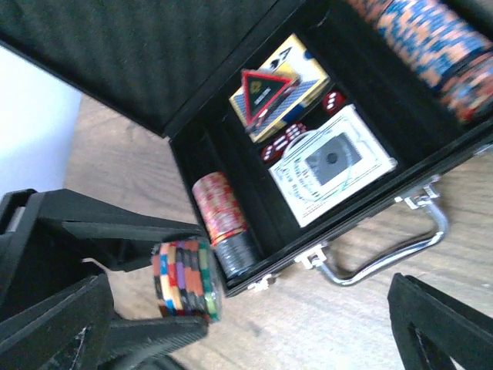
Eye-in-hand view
Question: If a grasp were aimed at the exact centre of this view, on which side of the gripper would the lid @ x=141, y=57 be, left or right?
Answer: left

Question: If the camera were pointing due south, would the lid @ x=141, y=57 be west or east of the red-black triangle @ x=263, y=86?
Answer: east

